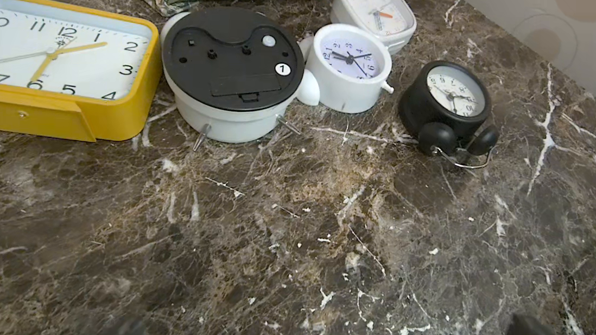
I'd like to know the width of the small black clock.
A. 99 millimetres
B. 207 millimetres
Answer: A. 99 millimetres
Which is further off, the marble or the small black clock?
A. the small black clock
B. the marble
Answer: A. the small black clock
